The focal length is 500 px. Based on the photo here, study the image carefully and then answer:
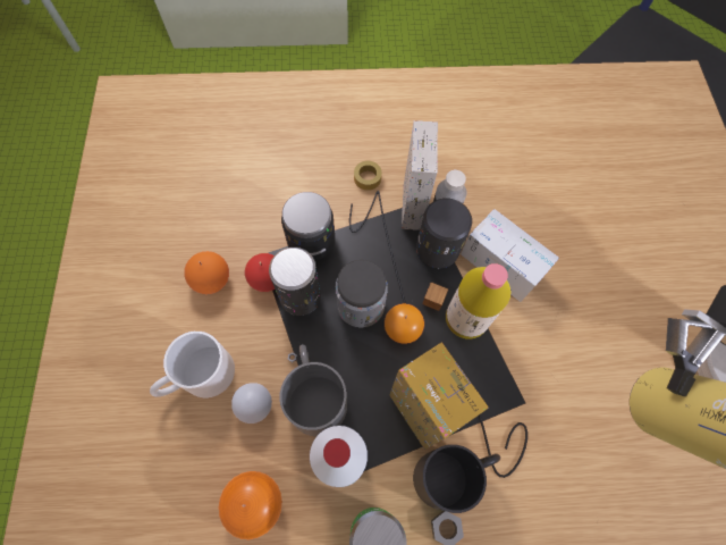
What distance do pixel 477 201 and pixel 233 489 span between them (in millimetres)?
603

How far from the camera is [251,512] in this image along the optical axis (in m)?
0.630

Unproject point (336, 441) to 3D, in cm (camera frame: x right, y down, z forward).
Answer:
(-2.9, 18.4, 55.1)

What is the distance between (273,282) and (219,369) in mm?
142

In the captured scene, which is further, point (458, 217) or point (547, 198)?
point (547, 198)

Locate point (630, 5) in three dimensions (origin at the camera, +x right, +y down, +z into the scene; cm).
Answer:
(116.5, -116.5, 219.8)

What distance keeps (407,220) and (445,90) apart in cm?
32.5

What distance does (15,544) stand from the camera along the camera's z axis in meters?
0.678

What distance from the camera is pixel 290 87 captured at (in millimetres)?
994

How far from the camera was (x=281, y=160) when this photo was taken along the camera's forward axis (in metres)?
0.926

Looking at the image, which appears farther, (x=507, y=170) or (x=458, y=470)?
(x=507, y=170)

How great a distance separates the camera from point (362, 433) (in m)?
0.740

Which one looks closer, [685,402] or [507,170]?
[685,402]

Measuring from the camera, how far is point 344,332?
80.0cm

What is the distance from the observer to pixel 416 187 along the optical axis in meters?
0.752

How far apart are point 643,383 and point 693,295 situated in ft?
1.537

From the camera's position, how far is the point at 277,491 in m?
0.664
